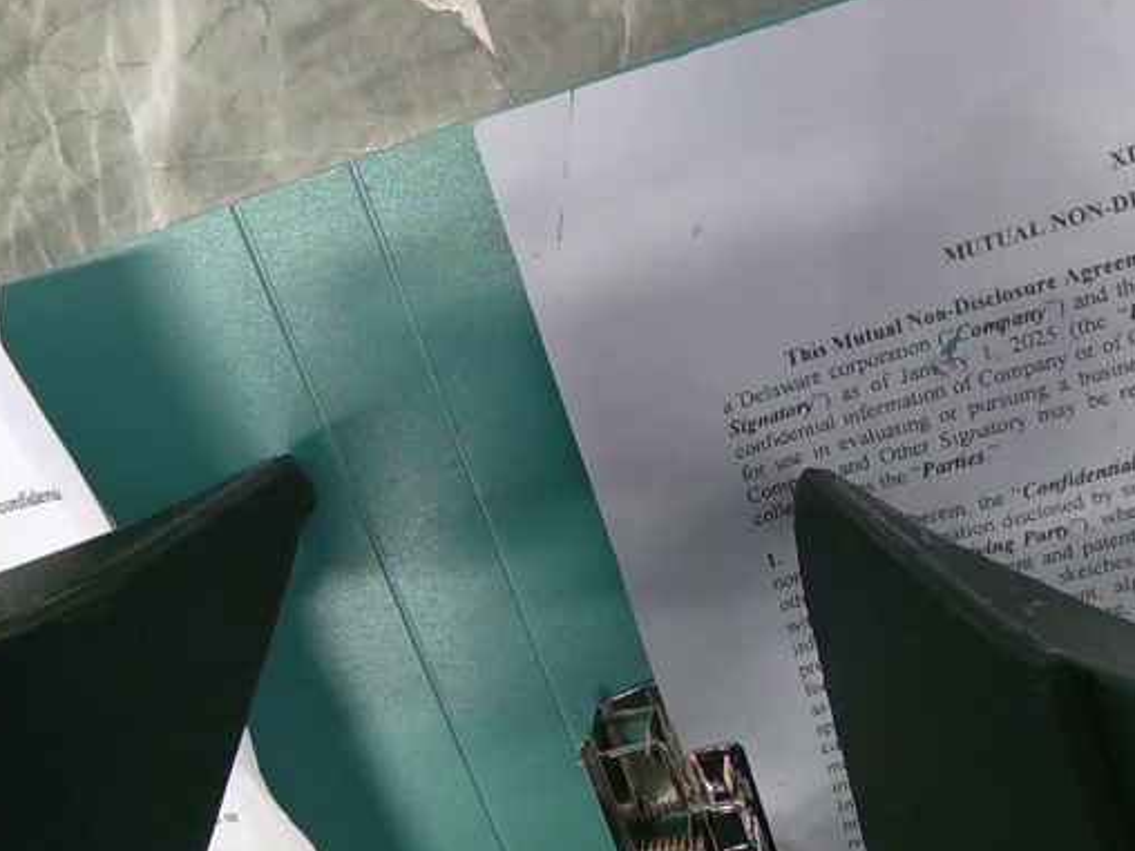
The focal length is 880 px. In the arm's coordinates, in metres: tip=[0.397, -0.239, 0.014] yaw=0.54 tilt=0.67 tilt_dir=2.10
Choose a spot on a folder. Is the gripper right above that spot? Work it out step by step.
Folder: at (336, 320)
Going straight down, the gripper lands at: (543, 482)
Error right in the image: about -0.034 m
Error up in the image: about 0.027 m
Image right, in the arm's axes = (cos(yaw), sin(yaw)) = (cos(0.54), sin(0.54)) = (0.858, 0.514)
Image up, in the arm's axes = (-sin(yaw), cos(yaw)) = (-0.514, 0.858)
Move = error right * image right + error up * image up = -0.034 * (0.858, 0.514) + 0.027 * (-0.514, 0.858) = (-0.043, 0.006) m
New position = tip + move = (0.397, -0.239) + (-0.043, 0.006) = (0.354, -0.233) m
Length of the move = sqrt((-0.043)^2 + 0.006^2) = 0.043 m
Lined up (within 0.02 m)? 0.043 >= 0.02, so no
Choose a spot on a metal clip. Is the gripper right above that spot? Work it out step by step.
Metal clip: at (682, 809)
Going straight down, the gripper lands at: (543, 482)
Error right in the image: about 0.027 m
Error up in the image: about -0.064 m
Image right, in the arm's axes = (cos(yaw), sin(yaw)) = (cos(0.54), sin(0.54)) = (0.858, 0.514)
Image up, in the arm's axes = (-sin(yaw), cos(yaw)) = (-0.514, 0.858)
Move = error right * image right + error up * image up = 0.027 * (0.858, 0.514) + (-0.064) * (-0.514, 0.858) = (0.056, -0.041) m
New position = tip + move = (0.397, -0.239) + (0.056, -0.041) = (0.453, -0.280) m
Length of the move = sqrt(0.056^2 + (-0.041)^2) = 0.069 m
Lined up (within 0.02 m)? 0.069 >= 0.02, so no
